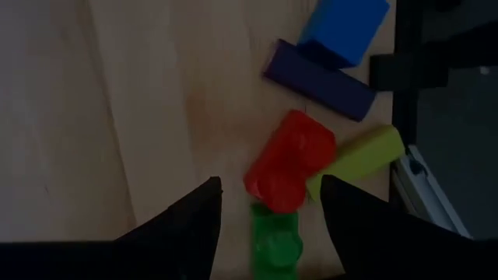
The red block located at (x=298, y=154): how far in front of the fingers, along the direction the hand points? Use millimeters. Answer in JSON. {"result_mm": 43}
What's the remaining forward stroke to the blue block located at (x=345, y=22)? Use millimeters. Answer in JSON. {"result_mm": 56}
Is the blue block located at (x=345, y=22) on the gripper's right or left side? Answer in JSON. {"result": "right"}
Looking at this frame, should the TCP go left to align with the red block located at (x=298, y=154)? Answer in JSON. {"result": false}
